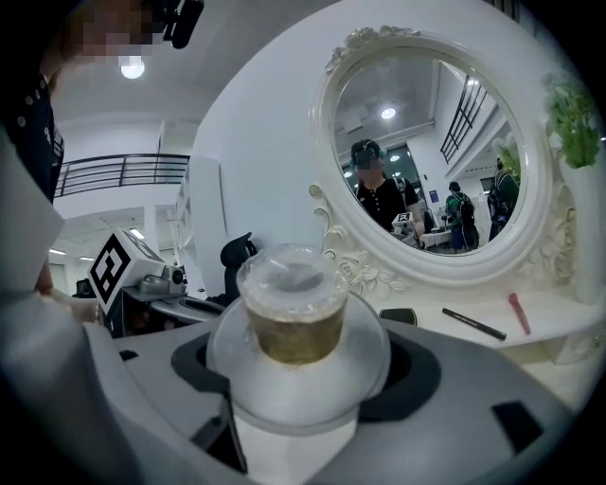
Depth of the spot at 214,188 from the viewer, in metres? Approx. 0.980 metres.
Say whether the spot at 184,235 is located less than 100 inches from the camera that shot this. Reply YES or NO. YES.
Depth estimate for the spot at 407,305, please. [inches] Approx. 9.6 inches.
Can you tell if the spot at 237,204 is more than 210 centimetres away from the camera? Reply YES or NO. NO.
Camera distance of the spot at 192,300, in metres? Approx. 0.142 metres.
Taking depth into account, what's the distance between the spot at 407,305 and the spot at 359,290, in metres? Approx. 0.109 metres.
